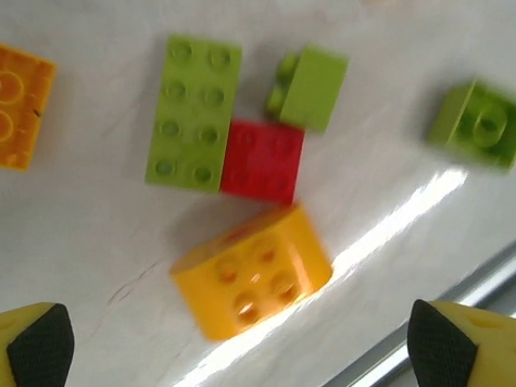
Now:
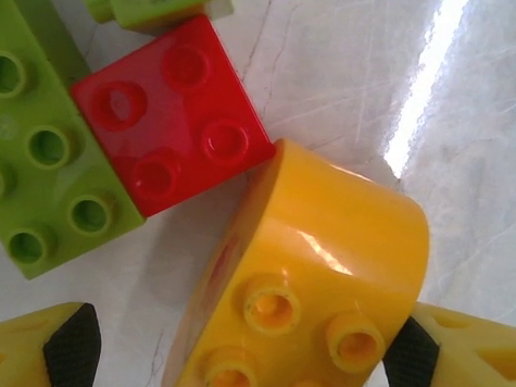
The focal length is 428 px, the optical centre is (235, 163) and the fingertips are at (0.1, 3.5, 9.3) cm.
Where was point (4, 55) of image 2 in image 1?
[222, 91]
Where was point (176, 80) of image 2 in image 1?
[275, 149]
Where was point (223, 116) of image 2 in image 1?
[283, 176]
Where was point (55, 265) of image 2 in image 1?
[164, 185]
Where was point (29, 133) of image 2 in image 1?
[207, 124]
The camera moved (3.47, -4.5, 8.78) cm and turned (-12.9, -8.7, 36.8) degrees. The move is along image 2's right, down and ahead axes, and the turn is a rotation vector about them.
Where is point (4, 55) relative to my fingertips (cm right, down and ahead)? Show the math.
Same point in image 1: (222, 91)
Lens distortion: small
With the camera's turn undone = (222, 91) rotated by (12.9, 8.7, -36.8) degrees = (210, -4)
Shift in x = 210 - 4 = 206 px
Pixels from centre = 210 - 235 = -25 px
Depth = (focal length · move right - pixels from centre · move ahead) / shift = (428 · 3.47 - (-25) · 8.78) / 206 = (1485.16 - (-219.5)) / 206 = 1704.66 / 206 = 8.3 cm
Right of the camera = (x - centre x) · depth / focal length = (4 - 235) · 8.3 / 428 = -4.5 cm
Down from the camera = (y - centre y) · depth / focal length = (55 - 163) · 8.3 / 428 = -2.1 cm
From the fingertips = (right, down, depth) - fingertips = (-4.5, -2.1, 8.3) - (0.1, 3.5, 9.3) = (-4.6, -5.6, -1.0) cm
Between the fingers? no
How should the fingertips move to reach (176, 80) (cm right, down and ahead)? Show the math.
Same point in image 1: (275, 149)
Lens distortion: small
With the camera's turn undone = (275, 149) rotated by (12.9, 8.7, -36.8) degrees = (292, 11)
Shift in x = 292 - 176 = 116 px
Pixels from centre = 292 - 235 = 57 px
Depth = (focal length · move right - pixels from centre · move ahead) / shift = (428 · 3.47 - 57 · 8.78) / 116 = (1485.16 - 500.46) / 116 = 984.7 / 116 = 8.5 cm
Right of the camera = (x - centre x) · depth / focal length = (176 - 235) · 8.5 / 428 = -1.2 cm
Down from the camera = (y - centre y) · depth / focal length = (80 - 163) · 8.5 / 428 = -1.6 cm
From the fingertips = (right, down, depth) - fingertips = (-1.2, -1.6, 8.5) - (0.1, 3.5, 9.3) = (-1.3, -5.1, -0.8) cm
Between the fingers? no
